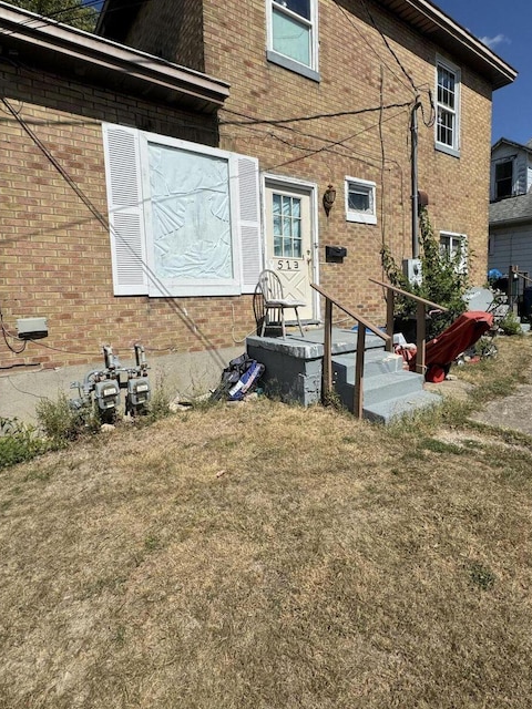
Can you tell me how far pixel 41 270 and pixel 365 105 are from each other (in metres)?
6.14

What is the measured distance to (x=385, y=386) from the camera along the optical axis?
467 cm

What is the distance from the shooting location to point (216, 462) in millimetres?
3694

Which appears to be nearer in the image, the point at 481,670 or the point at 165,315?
the point at 481,670

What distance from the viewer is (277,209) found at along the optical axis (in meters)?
6.23

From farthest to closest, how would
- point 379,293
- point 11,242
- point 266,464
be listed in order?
point 379,293 > point 11,242 > point 266,464

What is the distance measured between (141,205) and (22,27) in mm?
1868

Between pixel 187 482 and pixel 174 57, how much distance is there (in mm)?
6219

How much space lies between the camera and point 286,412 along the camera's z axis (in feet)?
15.4

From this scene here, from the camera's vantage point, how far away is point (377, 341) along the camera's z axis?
5.65 meters

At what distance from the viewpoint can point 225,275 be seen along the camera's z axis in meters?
5.67

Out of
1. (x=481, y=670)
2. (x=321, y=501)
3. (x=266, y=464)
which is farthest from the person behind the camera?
(x=266, y=464)

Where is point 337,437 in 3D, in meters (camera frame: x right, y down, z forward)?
(0.70, 0.79, 4.01)

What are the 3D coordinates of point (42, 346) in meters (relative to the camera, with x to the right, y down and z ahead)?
(-2.33, -0.10, 4.50)

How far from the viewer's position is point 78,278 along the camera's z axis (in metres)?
4.65

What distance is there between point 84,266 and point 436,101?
8163 millimetres

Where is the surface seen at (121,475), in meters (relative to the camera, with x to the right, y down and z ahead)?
(-1.20, 1.00, 3.61)

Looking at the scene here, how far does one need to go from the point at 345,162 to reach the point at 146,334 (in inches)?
178

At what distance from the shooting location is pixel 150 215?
16.4 feet

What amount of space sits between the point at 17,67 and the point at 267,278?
366 centimetres

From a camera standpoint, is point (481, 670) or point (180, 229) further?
point (180, 229)

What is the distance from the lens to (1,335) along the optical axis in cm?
426

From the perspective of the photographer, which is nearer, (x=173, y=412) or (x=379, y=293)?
(x=173, y=412)
